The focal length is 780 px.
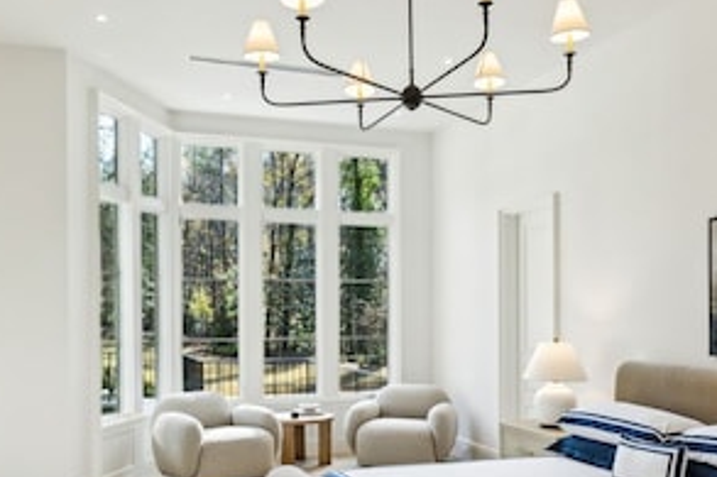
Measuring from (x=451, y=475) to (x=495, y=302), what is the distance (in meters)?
2.78

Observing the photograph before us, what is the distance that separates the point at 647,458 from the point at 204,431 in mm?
3610

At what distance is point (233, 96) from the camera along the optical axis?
6481mm

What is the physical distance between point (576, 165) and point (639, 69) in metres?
0.80

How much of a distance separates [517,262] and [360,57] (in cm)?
205

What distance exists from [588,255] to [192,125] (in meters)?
3.67

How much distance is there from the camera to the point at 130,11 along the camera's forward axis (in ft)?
15.5

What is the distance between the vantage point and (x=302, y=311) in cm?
734

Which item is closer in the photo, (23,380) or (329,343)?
(23,380)

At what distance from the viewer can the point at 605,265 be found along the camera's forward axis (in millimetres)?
4917

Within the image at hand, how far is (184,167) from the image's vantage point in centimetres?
713

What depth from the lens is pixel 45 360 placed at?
5254 mm

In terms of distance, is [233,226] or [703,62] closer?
[703,62]

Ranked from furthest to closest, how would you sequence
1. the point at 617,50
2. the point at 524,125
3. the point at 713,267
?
the point at 524,125, the point at 617,50, the point at 713,267

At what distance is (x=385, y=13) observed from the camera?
463 cm

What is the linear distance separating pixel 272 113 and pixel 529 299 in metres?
2.79

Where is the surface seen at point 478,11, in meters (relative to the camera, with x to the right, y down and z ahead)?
(0.68, -1.26, 4.53)

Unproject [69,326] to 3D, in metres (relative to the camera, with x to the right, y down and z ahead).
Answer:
(-1.93, 0.61, 5.33)

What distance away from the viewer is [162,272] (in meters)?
6.85

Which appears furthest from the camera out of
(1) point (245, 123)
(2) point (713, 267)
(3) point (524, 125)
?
(1) point (245, 123)

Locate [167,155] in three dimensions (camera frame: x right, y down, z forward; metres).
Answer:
(-1.63, -0.69, 6.95)

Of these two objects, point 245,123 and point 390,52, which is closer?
point 390,52

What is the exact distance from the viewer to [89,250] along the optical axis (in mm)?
5626
